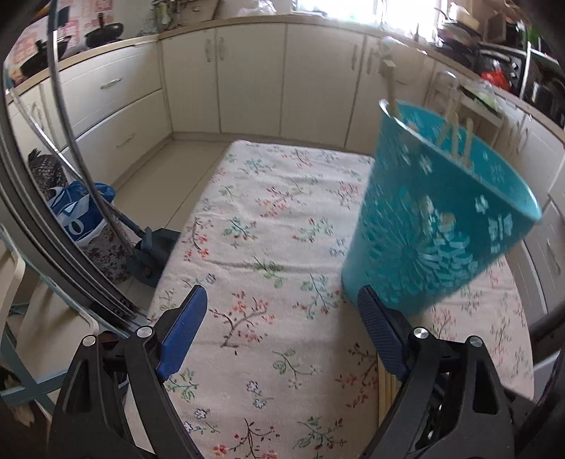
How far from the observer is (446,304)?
0.183 meters

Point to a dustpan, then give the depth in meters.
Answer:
(148,254), 0.540 meters

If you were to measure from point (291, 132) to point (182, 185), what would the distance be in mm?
658

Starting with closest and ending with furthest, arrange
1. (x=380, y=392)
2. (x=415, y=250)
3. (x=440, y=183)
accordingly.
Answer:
(x=440, y=183)
(x=415, y=250)
(x=380, y=392)

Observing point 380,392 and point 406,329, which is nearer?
point 406,329

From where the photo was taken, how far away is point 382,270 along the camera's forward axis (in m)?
0.134

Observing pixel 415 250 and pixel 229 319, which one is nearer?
pixel 415 250

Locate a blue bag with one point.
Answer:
[80,216]

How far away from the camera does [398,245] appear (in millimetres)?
112

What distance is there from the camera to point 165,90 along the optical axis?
1003mm

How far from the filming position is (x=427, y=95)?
0.752 metres

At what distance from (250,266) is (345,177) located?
208mm

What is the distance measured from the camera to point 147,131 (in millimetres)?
1012

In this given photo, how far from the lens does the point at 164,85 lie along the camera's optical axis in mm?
977

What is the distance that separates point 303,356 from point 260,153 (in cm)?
30.3

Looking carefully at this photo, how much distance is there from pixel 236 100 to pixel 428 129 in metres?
1.154

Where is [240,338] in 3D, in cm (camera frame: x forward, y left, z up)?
(15.8, 3.3, -8.8)

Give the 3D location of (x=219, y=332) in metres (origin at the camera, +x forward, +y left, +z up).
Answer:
(0.160, 0.051, -0.085)

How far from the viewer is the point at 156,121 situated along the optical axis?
1054 mm
